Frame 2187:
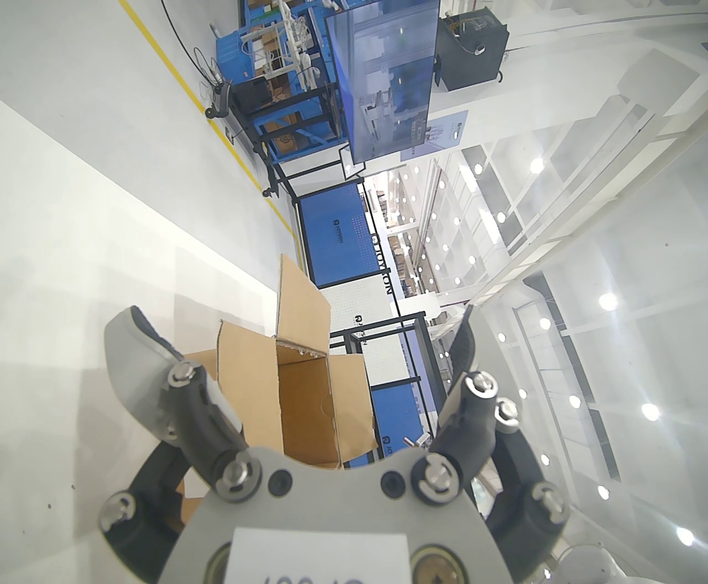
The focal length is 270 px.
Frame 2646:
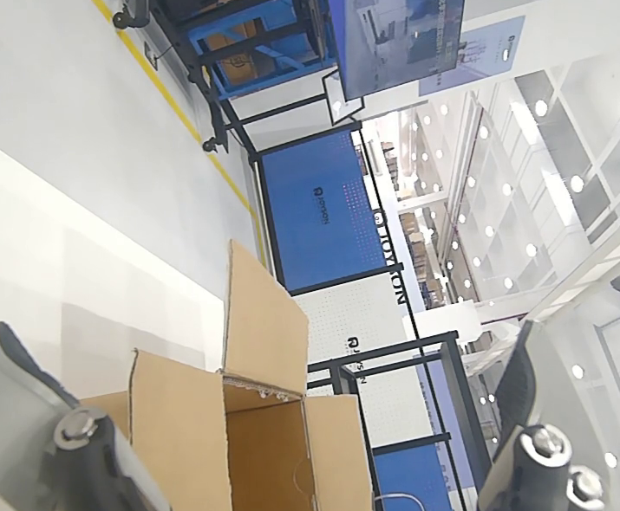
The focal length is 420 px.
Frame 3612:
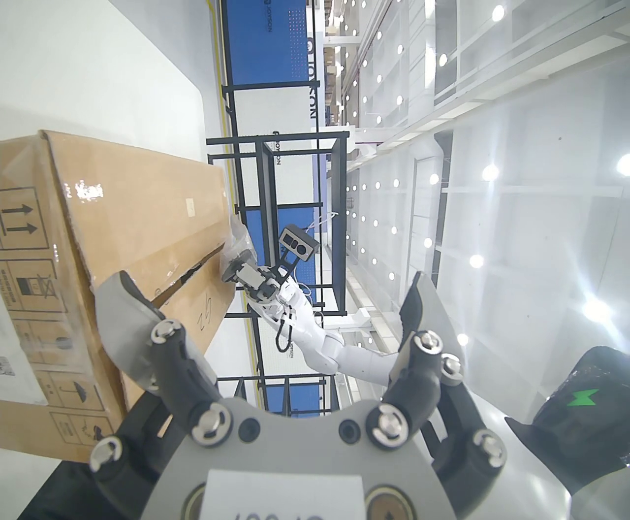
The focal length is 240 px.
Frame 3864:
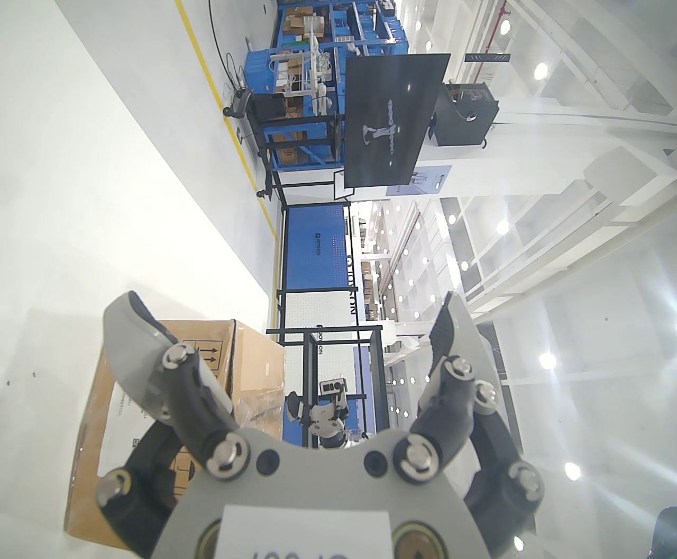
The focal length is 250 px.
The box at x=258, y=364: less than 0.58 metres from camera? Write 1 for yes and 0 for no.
1
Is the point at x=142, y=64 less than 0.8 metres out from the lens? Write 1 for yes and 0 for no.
0
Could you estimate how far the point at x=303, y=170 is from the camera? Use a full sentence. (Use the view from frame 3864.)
Judging by eye, the point at x=303, y=170 is 3.3 metres from the camera.
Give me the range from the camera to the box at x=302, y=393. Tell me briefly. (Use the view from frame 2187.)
The box at x=302, y=393 is at a depth of 0.6 metres.
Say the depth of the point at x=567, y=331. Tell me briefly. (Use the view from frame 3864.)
The scene depth at the point at x=567, y=331 is 3.9 metres.
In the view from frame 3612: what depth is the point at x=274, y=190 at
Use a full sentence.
Measured from the camera, the point at x=274, y=190 is 1.3 metres away.
